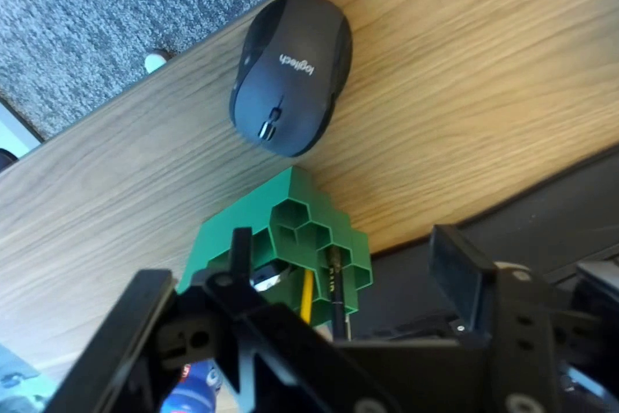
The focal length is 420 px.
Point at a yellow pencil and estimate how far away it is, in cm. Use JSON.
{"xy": [307, 295], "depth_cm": 31.7}
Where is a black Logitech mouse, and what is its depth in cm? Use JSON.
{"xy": [296, 53], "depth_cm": 24.0}
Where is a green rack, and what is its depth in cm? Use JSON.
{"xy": [291, 216], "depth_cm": 31.1}
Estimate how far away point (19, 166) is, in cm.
36.5
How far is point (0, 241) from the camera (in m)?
0.43
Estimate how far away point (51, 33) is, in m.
1.08
